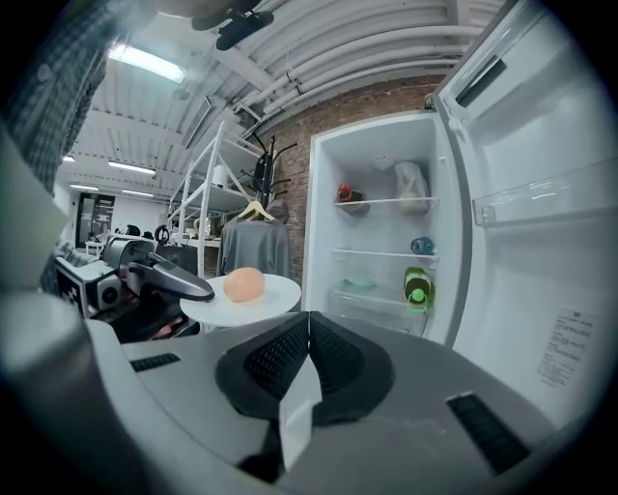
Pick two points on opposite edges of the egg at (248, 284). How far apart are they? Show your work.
Real span ≈ 4.9 cm
Edge pixels: (223, 284), (264, 284)
Apparent span = 264 − 223 = 41 px
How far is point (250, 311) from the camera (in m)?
0.136
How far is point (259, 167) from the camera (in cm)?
90.6
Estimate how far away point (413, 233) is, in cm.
67.9
